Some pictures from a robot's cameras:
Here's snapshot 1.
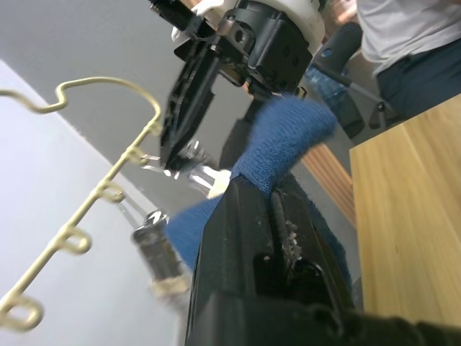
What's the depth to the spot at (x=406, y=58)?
935 mm
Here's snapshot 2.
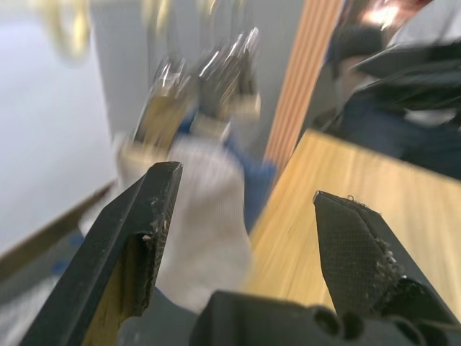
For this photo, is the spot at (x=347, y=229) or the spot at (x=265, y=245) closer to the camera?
The spot at (x=347, y=229)
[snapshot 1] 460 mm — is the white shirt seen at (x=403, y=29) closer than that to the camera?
No
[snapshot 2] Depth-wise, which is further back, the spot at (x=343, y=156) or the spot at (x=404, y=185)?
The spot at (x=343, y=156)
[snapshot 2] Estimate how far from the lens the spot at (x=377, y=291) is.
65 mm
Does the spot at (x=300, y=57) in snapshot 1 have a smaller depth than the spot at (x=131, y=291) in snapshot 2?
No
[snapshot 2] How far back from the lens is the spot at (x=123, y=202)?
71 mm
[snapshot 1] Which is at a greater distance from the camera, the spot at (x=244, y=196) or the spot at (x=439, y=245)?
The spot at (x=439, y=245)
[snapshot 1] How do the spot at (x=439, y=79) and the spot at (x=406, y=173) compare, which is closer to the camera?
The spot at (x=406, y=173)
